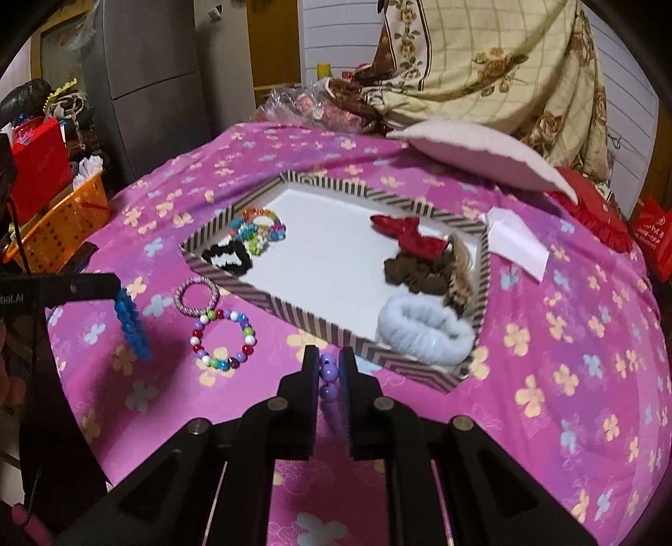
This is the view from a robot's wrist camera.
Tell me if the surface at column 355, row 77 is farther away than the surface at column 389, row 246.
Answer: yes
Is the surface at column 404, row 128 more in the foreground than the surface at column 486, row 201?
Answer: no
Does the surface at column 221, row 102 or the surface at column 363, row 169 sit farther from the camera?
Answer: surface at column 221, row 102
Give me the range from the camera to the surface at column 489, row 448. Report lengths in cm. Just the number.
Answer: 5.2
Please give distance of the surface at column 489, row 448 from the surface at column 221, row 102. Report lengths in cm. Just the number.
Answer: 195.0
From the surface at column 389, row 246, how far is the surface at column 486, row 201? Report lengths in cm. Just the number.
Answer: 27.9
